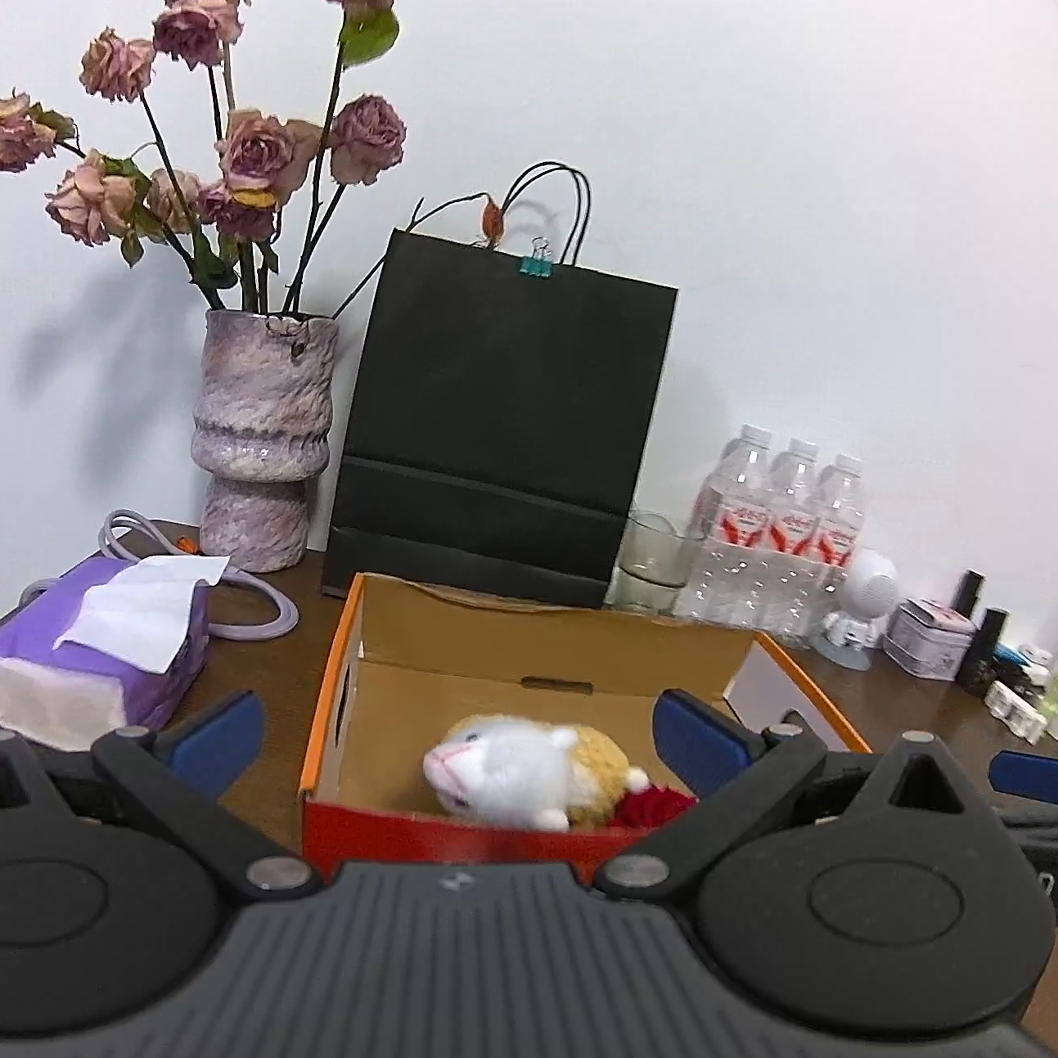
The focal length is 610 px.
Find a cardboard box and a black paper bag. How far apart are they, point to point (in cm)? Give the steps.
Cardboard box: at (420, 657), depth ~ 45.0 cm
Black paper bag: at (501, 409), depth ~ 50.2 cm
Difference across the image ~ 20.7 cm
Depth difference = 50.2 - 45.0 = 5.2 cm
Straight-line distance = sqrt(difference across the image**2 + depth difference**2) = sqrt(20.7**2 + 5.2**2) = 21.3 cm
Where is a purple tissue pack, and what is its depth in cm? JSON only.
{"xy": [69, 694], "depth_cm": 26.3}
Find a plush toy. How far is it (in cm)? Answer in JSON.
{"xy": [506, 772], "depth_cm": 23.2}
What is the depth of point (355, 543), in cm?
53.4
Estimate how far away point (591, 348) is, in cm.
48.1
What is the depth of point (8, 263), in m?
0.565
